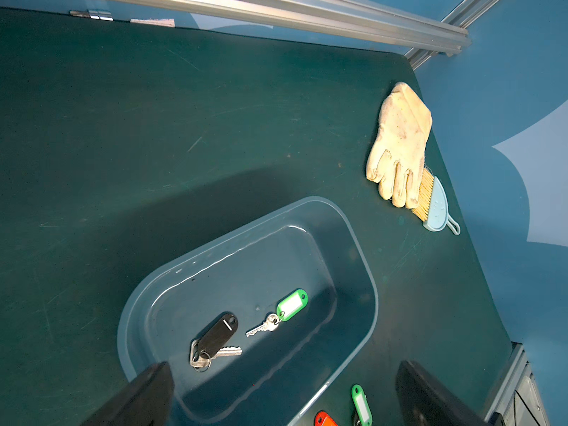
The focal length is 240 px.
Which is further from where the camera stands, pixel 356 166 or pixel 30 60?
pixel 356 166

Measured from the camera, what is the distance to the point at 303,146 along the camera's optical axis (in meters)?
0.352

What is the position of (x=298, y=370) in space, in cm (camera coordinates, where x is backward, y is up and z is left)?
(-26.4, -16.8, -1.6)

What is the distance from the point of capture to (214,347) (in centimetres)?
23.4

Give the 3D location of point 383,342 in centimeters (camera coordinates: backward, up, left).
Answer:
(-35.3, -18.5, -15.2)

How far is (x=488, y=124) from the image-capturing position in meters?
0.516

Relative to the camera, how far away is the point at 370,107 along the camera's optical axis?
0.451 metres

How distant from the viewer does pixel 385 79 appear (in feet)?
1.623

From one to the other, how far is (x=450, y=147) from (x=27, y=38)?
0.718 m

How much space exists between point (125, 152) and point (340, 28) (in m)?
0.318

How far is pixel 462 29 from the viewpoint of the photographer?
0.500m

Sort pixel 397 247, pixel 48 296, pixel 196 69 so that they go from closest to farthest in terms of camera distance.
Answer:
1. pixel 48 296
2. pixel 196 69
3. pixel 397 247

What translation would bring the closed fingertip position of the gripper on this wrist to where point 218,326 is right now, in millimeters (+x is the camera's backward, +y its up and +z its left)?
(-148, -55, 68)

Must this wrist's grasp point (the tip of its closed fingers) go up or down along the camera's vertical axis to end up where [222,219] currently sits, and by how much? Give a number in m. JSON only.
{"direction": "up", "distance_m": 0.047}

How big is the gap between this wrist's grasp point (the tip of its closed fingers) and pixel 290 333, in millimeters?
205

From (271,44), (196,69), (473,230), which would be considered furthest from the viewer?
(473,230)

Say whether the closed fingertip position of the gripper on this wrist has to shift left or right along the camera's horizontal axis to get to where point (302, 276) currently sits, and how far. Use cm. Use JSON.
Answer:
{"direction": "right", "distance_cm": 2.4}

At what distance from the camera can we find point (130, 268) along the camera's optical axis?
8.65 inches

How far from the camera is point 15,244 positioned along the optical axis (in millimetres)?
187

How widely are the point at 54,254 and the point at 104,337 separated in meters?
0.077

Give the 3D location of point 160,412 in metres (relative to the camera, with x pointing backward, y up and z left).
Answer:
(-0.081, -0.066, 0.044)

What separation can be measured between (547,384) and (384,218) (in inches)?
22.78

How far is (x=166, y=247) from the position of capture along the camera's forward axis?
0.780 ft

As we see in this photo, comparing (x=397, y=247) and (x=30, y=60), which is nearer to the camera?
(x=30, y=60)

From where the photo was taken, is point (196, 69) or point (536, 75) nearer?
point (196, 69)

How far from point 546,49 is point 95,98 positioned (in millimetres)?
709

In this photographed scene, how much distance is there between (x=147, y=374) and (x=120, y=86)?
0.886 ft
